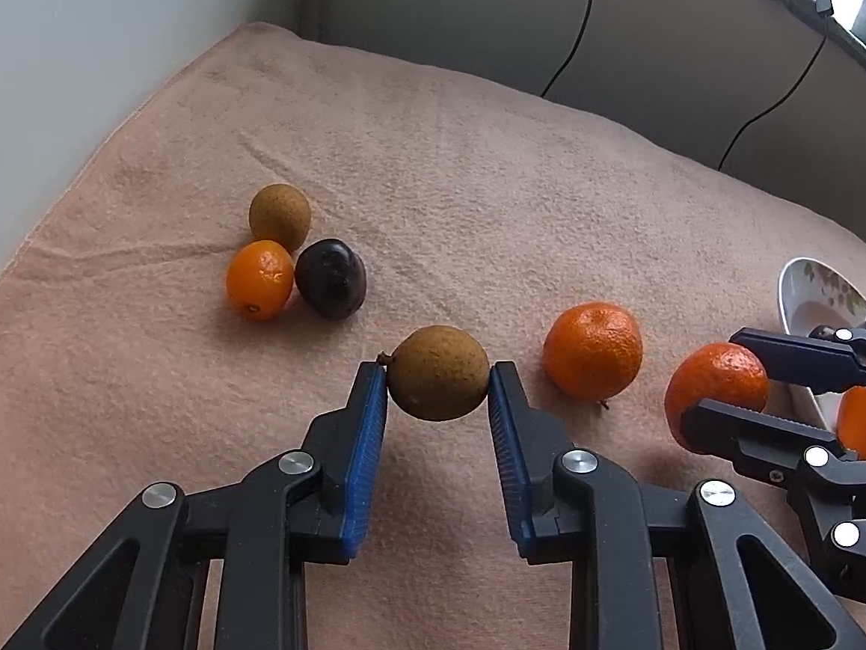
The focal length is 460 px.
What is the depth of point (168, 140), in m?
0.19
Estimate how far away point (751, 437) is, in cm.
10.3
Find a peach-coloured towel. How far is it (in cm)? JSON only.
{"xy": [103, 372], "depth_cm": 11.7}
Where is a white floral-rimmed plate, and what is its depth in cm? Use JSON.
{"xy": [814, 295], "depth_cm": 22.0}
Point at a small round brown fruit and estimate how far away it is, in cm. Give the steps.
Pixel: (440, 366)
Edge pixels: (425, 327), (450, 419)
Size in the image = √((450 - 425)² + (419 - 327)²) = 95 px
True size ≈ 2.5 cm
Distance = focal length × true size / size in the image = 460 × 2.5 / 95 = 12.1 cm
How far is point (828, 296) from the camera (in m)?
0.22
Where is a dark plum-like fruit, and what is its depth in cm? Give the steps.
Pixel: (332, 277)
Edge pixels: (303, 250), (360, 307)
Size in the image = √((360 - 303)² + (307 - 250)²) = 81 px
True size ≈ 2.7 cm
Distance = focal length × true size / size in the image = 460 × 2.7 / 81 = 15.3 cm
